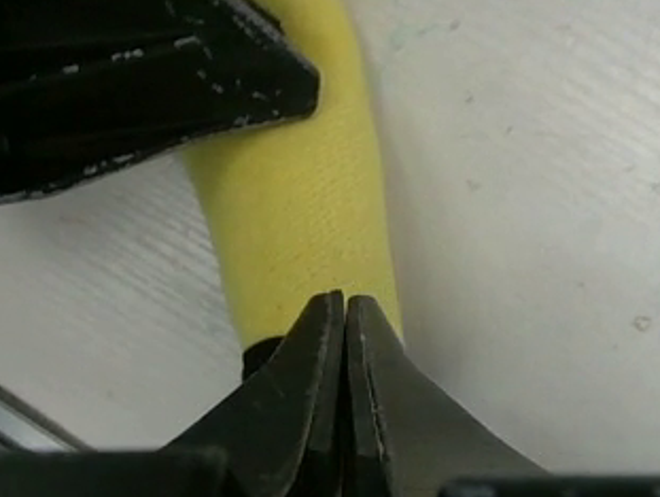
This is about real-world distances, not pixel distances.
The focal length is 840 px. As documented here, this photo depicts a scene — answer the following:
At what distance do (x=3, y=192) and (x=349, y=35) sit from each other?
10.3 centimetres

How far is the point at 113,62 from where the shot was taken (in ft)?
0.540

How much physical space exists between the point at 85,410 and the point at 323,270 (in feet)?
0.327

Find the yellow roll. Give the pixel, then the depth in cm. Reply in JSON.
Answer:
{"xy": [296, 179], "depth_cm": 20.2}

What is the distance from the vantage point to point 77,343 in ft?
0.834

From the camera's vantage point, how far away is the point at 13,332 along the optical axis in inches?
10.18

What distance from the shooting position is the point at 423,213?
231 millimetres

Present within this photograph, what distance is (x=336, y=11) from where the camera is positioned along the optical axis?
22.0 centimetres

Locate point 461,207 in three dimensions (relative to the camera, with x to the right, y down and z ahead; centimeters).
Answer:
(3.6, -1.1, 22.9)

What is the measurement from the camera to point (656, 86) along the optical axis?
0.217 metres

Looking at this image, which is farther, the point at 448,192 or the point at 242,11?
the point at 448,192

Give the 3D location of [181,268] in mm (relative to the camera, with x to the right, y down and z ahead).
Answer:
(-43, 6, 246)

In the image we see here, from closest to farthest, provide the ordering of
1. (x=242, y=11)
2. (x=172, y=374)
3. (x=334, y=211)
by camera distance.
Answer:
(x=242, y=11), (x=334, y=211), (x=172, y=374)

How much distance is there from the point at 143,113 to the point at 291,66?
0.035 m

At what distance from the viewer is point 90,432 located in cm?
25.4

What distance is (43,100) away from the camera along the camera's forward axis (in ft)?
0.530

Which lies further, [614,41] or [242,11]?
[614,41]

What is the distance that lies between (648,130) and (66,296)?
17.4 cm
